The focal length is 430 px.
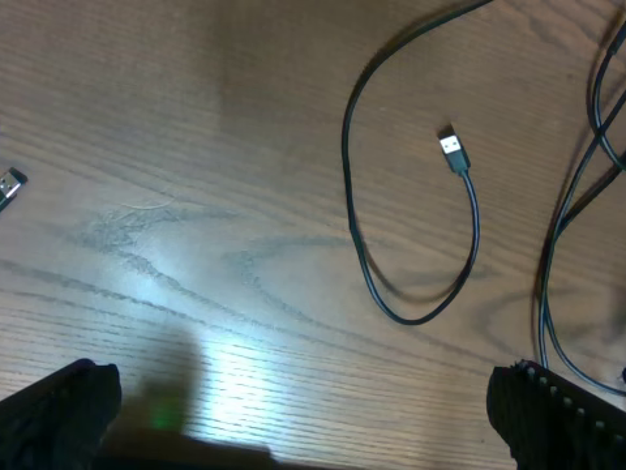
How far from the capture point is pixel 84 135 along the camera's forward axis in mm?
269

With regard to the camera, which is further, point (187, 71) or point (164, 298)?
point (164, 298)

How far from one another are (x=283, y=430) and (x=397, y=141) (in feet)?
0.81

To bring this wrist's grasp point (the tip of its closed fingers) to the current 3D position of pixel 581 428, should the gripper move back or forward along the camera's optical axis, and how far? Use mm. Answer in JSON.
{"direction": "back", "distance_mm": 21}

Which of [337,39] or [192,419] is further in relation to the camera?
[192,419]

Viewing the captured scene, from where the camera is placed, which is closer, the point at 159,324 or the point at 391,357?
the point at 159,324

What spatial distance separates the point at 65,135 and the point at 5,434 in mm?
247

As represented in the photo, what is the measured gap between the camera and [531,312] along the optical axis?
1.219ft

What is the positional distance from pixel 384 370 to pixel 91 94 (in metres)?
0.30

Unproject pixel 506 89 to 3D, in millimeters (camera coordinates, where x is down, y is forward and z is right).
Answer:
(-110, 322, 147)

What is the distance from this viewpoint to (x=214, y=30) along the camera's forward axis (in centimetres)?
27.2

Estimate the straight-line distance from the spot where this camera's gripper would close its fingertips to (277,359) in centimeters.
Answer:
24.7

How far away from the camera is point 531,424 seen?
3.54 inches

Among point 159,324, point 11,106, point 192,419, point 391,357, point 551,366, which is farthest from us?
point 551,366

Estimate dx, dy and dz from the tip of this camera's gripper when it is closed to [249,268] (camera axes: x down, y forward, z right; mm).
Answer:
(-9, 216, -44)

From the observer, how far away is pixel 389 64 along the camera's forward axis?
300 mm

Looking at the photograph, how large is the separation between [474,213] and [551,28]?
0.489ft

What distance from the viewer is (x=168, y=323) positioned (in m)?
0.31

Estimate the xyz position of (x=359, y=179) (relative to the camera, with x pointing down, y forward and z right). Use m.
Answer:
(-0.041, 0.314, 0.034)

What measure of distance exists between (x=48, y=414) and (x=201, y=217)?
225 mm

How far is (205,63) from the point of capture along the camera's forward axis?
0.28 meters

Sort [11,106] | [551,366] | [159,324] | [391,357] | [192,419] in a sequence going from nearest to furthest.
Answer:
[11,106] → [159,324] → [192,419] → [391,357] → [551,366]

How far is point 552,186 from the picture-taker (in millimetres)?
348

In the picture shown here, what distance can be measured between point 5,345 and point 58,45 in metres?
0.20

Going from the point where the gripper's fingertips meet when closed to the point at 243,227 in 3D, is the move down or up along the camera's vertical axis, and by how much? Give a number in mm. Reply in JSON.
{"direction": "up", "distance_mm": 39}

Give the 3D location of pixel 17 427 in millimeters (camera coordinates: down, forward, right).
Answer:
(32, 70, -50)

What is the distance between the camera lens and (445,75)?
31.0cm
